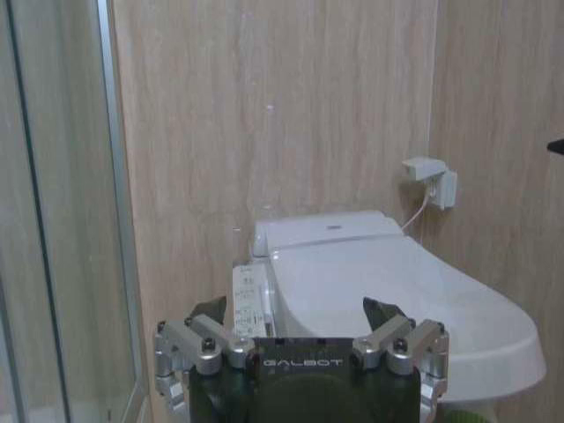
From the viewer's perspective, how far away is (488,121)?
84.5cm

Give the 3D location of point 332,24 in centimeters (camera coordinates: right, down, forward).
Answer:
(15.4, -47.4, 94.5)

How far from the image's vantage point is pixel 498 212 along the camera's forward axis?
0.825 m

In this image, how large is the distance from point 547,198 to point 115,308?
3.940ft

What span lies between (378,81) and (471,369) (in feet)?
2.708

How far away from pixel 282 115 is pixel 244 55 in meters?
0.180

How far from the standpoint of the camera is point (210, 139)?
92.2 cm

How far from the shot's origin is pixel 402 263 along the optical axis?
633 mm

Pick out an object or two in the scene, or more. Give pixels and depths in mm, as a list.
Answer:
- lid (397, 292): 533 mm

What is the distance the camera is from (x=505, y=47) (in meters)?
0.791

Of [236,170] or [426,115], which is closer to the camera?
[236,170]

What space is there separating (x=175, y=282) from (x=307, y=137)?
1.892 ft

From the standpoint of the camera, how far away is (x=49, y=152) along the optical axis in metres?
0.540

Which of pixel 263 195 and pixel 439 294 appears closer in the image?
pixel 439 294

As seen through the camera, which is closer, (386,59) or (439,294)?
(439,294)

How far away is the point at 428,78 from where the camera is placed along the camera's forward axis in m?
1.047

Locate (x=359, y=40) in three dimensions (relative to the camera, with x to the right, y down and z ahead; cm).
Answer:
(24.8, -44.7, 97.1)

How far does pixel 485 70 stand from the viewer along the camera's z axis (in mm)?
849
